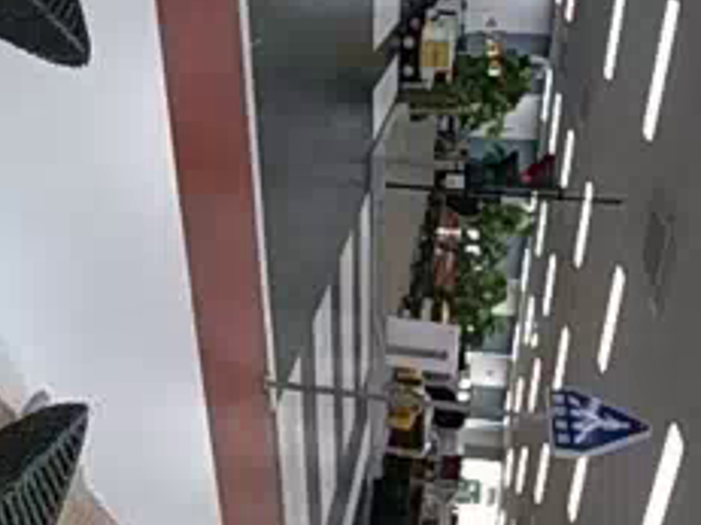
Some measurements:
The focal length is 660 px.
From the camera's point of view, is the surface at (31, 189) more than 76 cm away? No.
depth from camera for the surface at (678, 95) 542.8 cm.
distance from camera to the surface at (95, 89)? 42.1 cm.
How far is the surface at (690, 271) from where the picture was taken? 481.0 cm.
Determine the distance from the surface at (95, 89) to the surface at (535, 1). 1411.1 cm.
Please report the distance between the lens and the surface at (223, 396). 313.7 cm.
